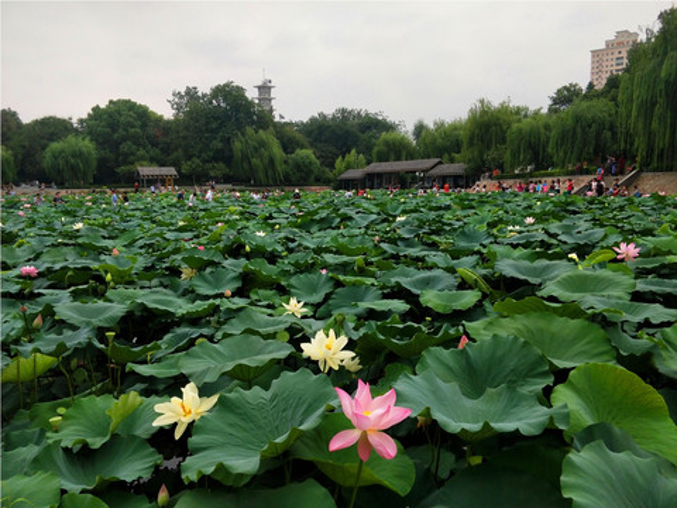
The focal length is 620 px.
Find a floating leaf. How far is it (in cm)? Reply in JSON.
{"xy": [257, 424], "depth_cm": 172.0}
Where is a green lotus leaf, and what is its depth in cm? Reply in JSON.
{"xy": [476, 409], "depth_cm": 171.2}
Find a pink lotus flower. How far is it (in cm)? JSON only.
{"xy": [368, 422], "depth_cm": 165.5}
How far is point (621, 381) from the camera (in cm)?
171.3
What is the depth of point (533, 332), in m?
1.81
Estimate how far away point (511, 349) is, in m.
1.76
